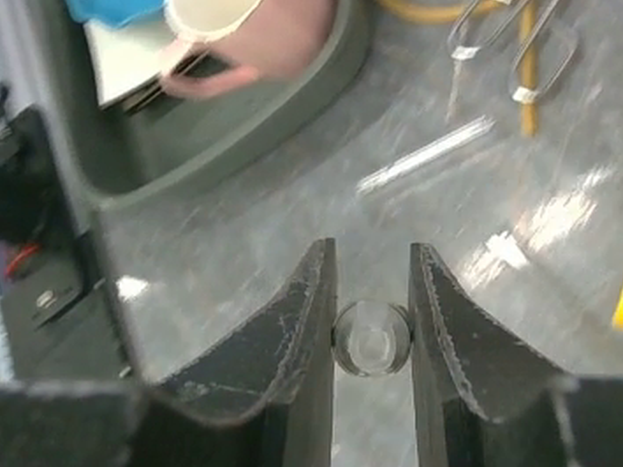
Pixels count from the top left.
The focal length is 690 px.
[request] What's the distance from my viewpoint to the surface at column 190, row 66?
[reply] Somewhere near 52.4 centimetres.
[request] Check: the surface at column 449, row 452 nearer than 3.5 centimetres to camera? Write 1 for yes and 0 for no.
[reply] 0
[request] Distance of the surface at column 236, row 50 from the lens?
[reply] Close to 40.6 centimetres.
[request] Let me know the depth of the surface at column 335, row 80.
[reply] 44.2 centimetres.
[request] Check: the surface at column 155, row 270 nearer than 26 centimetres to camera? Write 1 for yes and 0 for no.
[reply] 0
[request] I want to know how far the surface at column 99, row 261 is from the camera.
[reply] Approximately 57.7 centimetres.
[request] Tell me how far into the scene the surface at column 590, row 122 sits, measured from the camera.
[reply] Approximately 37.6 centimetres.
